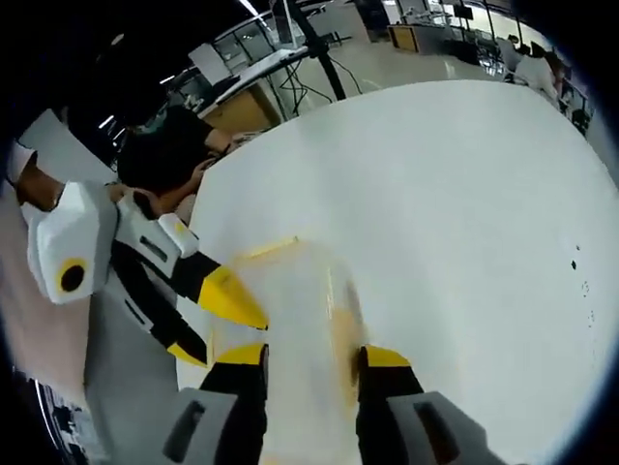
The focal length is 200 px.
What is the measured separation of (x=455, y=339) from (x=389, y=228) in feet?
0.43

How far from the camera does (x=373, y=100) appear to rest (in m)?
0.34

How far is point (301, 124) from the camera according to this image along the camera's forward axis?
37.7 centimetres

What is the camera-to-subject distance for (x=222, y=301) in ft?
0.34

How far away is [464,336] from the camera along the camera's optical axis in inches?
5.10

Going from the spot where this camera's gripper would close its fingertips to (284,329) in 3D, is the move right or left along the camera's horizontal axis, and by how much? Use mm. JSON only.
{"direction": "left", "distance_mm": 38}

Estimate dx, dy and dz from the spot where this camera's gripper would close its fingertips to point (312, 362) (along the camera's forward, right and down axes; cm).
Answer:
(4.3, -0.9, 5.2)

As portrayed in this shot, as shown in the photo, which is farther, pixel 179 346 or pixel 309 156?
pixel 309 156

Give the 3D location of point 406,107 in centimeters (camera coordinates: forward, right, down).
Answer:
(29.2, 18.7, -27.5)

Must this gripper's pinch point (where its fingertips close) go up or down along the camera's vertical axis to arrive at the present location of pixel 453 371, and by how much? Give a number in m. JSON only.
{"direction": "down", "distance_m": 0.052}

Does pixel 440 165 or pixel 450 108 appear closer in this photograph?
pixel 440 165

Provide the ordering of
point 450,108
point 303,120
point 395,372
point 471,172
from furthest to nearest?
1. point 303,120
2. point 450,108
3. point 471,172
4. point 395,372

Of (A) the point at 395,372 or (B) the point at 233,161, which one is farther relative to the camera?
(B) the point at 233,161

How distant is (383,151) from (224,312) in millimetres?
279

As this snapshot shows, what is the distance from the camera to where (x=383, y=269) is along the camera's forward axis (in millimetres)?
188

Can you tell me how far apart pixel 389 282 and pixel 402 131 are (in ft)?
0.81

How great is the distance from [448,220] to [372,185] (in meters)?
0.10

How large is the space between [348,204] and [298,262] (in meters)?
0.09

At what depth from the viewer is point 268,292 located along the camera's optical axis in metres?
0.22

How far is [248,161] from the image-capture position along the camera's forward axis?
1.246 ft

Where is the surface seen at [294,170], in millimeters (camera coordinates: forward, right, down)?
(304, -26, -122)

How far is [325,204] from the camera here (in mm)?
250

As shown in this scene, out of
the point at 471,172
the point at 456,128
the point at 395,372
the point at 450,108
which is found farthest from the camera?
the point at 450,108

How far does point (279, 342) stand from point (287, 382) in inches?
1.72

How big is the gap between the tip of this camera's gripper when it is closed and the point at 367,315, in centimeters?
6.3

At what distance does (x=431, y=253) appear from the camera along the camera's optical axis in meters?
0.17

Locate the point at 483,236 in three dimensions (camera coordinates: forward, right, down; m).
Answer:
(0.157, 0.181, -0.012)
